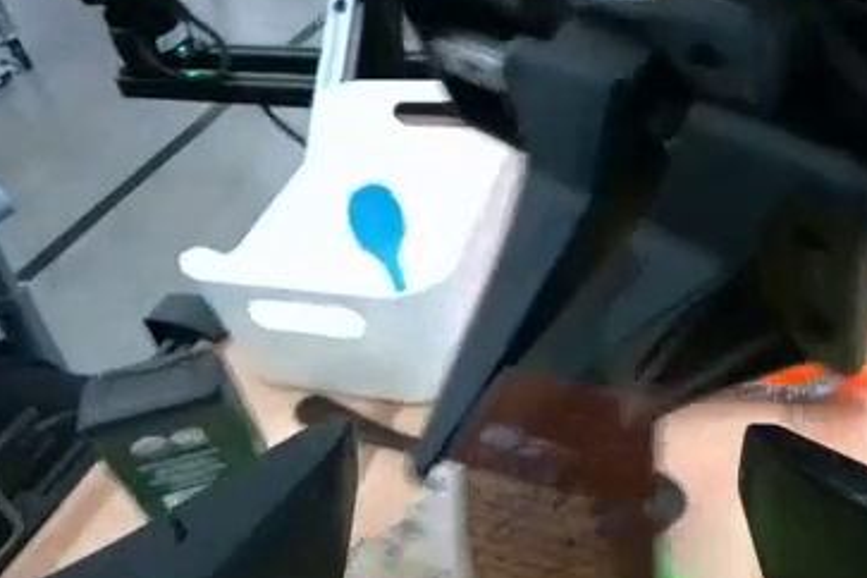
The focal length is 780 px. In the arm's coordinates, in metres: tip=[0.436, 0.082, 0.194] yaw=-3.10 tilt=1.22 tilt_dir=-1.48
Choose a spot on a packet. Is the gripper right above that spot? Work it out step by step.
Packet: pixel (557, 557)
Spot straight below the gripper: (561, 520)
Gap right in the image ≈ -0.001 m
Gap up in the image ≈ -0.003 m
Image right, in the arm's axes = (cos(yaw), sin(yaw)) = (cos(-3.10), sin(-3.10)) = (-0.999, -0.042)
Image up, in the arm's axes = (-sin(yaw), cos(yaw)) = (0.042, -0.999)
Move = gap right × image right + gap up × image up = -0.001 × (-0.999, -0.042) + (-0.003) × (0.042, -0.999) = (0.001, 0.003) m
New position = tip + move = (0.436, 0.082) + (0.001, 0.003) = (0.437, 0.085) m
Length of the move = √(0.001² + 0.003²) = 0.003 m
Lined up (within 0.02 m)? 0.003 < 0.02, so yes
